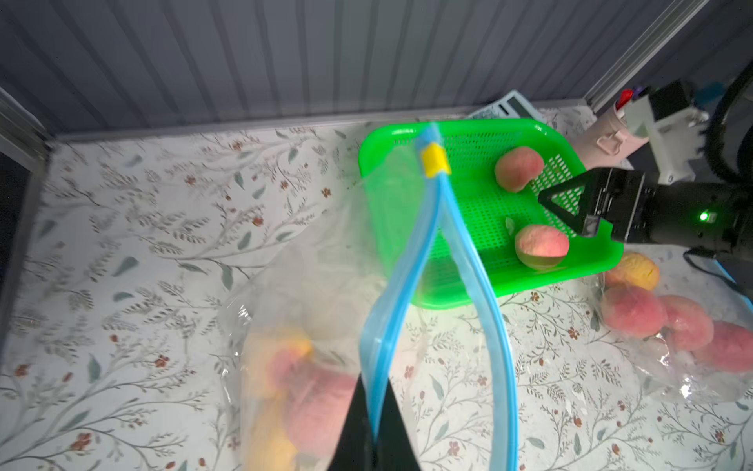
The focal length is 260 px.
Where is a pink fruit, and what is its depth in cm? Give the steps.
Pixel: (633, 314)
Endpoints: (626, 334), (641, 288)
Apparent size = √((641 - 626)² + (334 - 288)²) = 48 px
Physical size ≈ 6.9 cm
Depth = focal length · physical size / apparent size = 260 · 6.9 / 48 = 37.4 cm
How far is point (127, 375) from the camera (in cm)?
30.6
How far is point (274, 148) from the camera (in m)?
0.47
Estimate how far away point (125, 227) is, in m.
0.37
